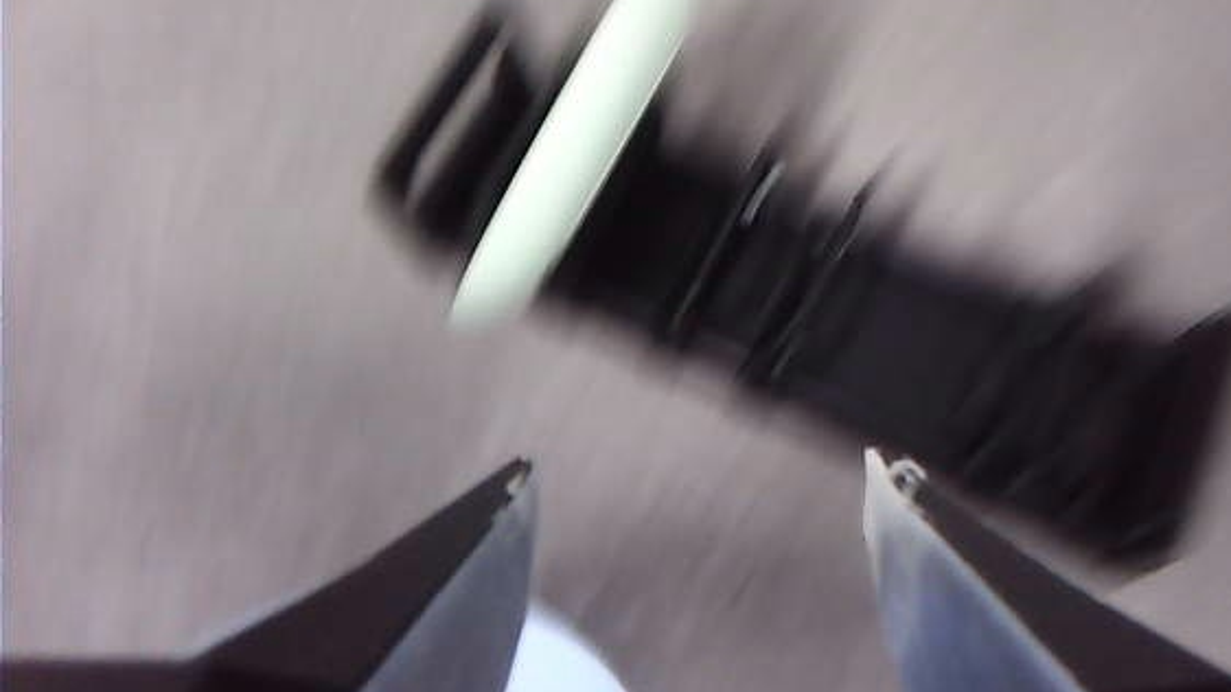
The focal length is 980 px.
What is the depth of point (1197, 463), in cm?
40.8
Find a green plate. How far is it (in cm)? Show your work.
Pixel: (581, 108)
Edge pixels: (557, 96), (631, 138)
Size in the image = √((631 − 557)² + (138 − 96)²) = 85 px
True size ≈ 3.2 cm
Depth = focal length × true size / size in the image = 980 × 3.2 / 85 = 36.9 cm
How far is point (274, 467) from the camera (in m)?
0.507
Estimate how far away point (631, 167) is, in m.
0.537
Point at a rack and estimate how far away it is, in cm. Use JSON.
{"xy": [942, 340], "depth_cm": 50.4}
